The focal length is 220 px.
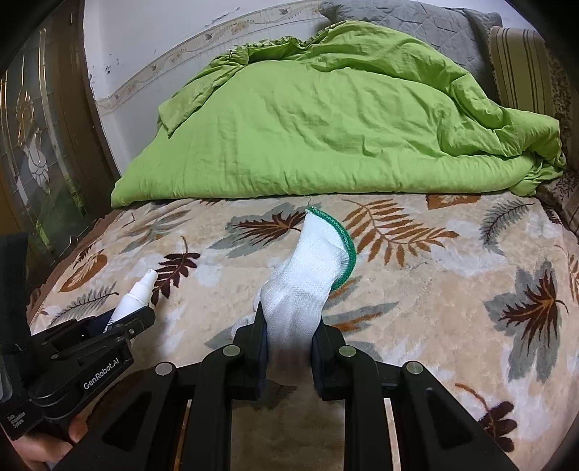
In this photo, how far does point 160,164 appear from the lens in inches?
18.13

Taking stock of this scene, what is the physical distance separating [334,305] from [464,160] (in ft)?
1.196

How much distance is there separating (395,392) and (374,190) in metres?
0.328

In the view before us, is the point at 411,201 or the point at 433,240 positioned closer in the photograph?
the point at 433,240

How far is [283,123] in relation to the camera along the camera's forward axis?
1.343 ft

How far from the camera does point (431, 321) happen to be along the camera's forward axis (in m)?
0.153

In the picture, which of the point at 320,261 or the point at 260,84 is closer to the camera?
the point at 320,261

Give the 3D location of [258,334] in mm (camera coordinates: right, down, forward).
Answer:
(-11, 35, 89)

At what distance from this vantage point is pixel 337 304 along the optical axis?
0.646ft

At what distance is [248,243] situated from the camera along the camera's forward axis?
301 mm

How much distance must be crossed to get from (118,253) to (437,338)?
0.514 m

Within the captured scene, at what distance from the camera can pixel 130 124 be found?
30.60 inches

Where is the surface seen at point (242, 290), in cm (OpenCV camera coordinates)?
(-4.6, 4.3, 23.3)

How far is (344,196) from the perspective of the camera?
352 mm

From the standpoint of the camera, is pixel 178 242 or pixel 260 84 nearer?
pixel 178 242

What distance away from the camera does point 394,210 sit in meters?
0.295

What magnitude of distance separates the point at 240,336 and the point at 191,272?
0.683 ft
